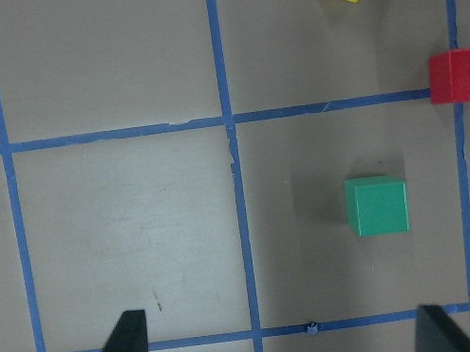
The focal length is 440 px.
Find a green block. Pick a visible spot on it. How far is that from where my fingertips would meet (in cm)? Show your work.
Where the fingertips would meet: at (277, 316), depth ≈ 16.0 cm
Green block: at (377, 199), depth ≈ 42.0 cm
Forward = object depth − fingertip depth = 42.0 − 16.0 = 26.0 cm
Right of the fingertips ≈ 11.4 cm
Down from the fingertips ≈ -1.7 cm
Straight-line distance = √(forward² + right² + down²) = √(26.0² + 11.4² + (-1.7)²) = 28.4 cm
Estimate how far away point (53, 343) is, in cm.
47.4
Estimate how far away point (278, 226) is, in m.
0.466
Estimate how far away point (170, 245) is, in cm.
46.6
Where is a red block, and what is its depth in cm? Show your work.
Position in the image: (463, 74)
Edge pixels: (463, 48), (468, 101)
Apparent size = √((468 − 463)² + (101 − 48)²) = 53 px
Physical size ≈ 4.9 cm
Depth = focal length × physical size / apparent size = 440 × 4.9 / 53 = 40.7 cm
